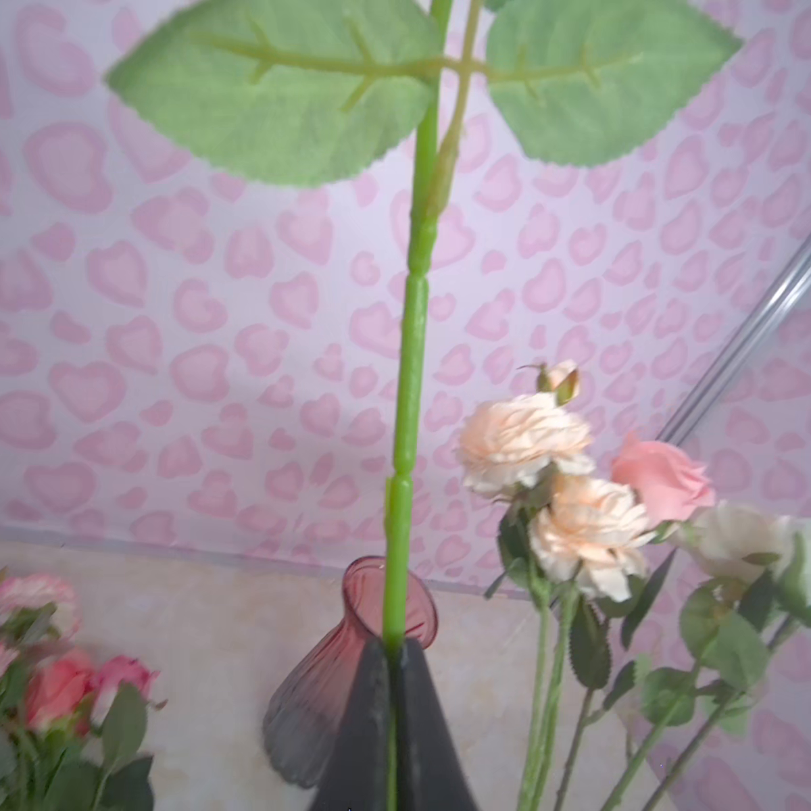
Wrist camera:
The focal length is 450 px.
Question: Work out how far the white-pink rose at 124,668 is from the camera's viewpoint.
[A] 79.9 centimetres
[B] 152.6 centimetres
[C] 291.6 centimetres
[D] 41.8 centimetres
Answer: D

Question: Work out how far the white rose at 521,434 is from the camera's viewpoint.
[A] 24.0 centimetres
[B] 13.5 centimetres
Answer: A

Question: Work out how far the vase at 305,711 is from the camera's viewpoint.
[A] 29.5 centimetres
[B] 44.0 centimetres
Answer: B

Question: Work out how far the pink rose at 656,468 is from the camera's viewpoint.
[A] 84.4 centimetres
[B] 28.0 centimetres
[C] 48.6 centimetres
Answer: B

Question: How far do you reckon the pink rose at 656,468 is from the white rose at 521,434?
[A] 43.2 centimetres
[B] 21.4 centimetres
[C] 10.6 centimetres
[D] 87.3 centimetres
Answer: C

